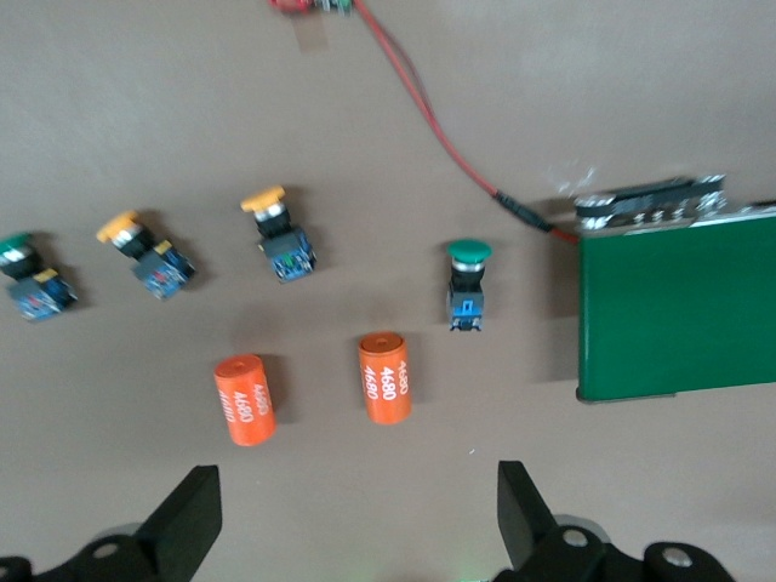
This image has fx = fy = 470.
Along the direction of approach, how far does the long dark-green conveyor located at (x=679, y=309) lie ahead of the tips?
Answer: about 0.215 m
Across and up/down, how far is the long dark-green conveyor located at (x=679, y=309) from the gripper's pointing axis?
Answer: right: 0.241 m and up: 0.033 m
